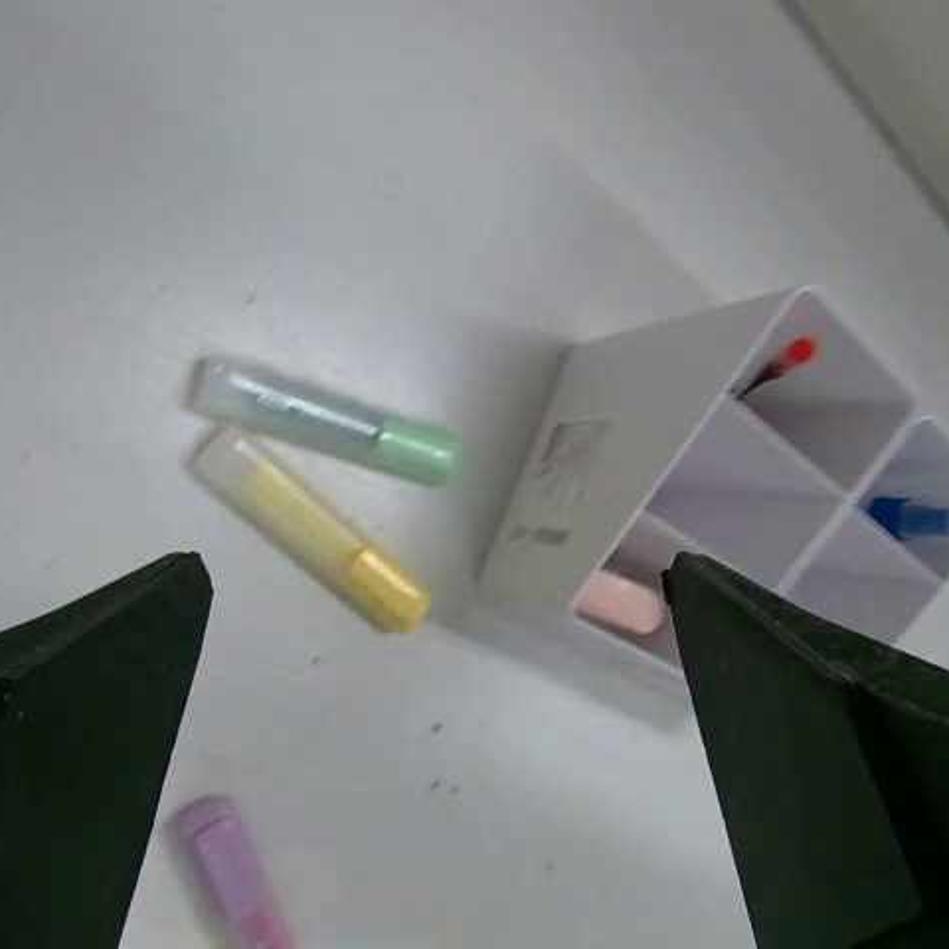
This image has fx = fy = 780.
From this photo, how wide is the green highlighter at (x=250, y=396)?
=> About 2.3 cm
From this photo, how wide is the yellow highlighter at (x=250, y=479)?
=> About 2.6 cm
Please, the length of the green highlighter at (x=250, y=396)?
=> About 11.5 cm
How far from the camera would you say the green highlighter at (x=250, y=396) is?
=> About 29.9 cm
Estimate how far the green highlighter at (x=250, y=396) lies from the yellow highlighter at (x=250, y=479) in the physical scene.
=> About 3.2 cm
